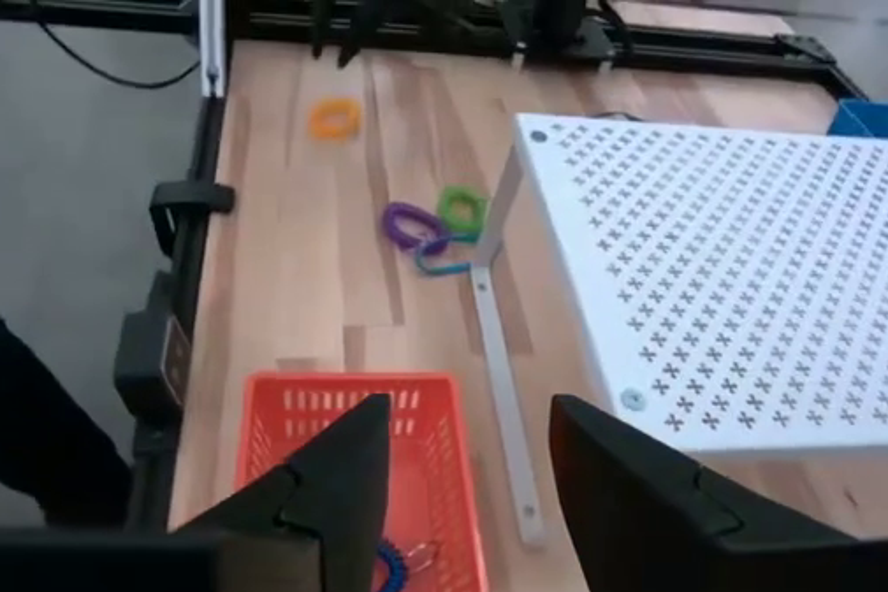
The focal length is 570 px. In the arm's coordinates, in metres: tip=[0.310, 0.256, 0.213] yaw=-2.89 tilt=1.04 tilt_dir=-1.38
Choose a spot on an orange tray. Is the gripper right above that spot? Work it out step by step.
Orange tray: pixel (294, 401)
Spot straight below the gripper: below the picture
Error right in the picture: about -0.059 m
Error up in the picture: about 0.108 m
Picture right, in the arm's axes = (cos(yaw), sin(yaw)) = (cos(-2.89), sin(-2.89)) = (-0.969, -0.249)
Picture up, in the arm's axes = (-sin(yaw), cos(yaw)) = (0.249, -0.969)
Move = error right * picture right + error up * picture up = -0.059 * (-0.969, -0.249) + 0.108 * (0.249, -0.969) = (0.084, -0.090) m
New position = tip + move = (0.310, 0.256) + (0.084, -0.090) = (0.394, 0.166) m
Distance to move = sqrt(0.084^2 + (-0.090)^2) = 0.123 m
Lined up (within 0.02 m)? 0.123 >= 0.02, so no
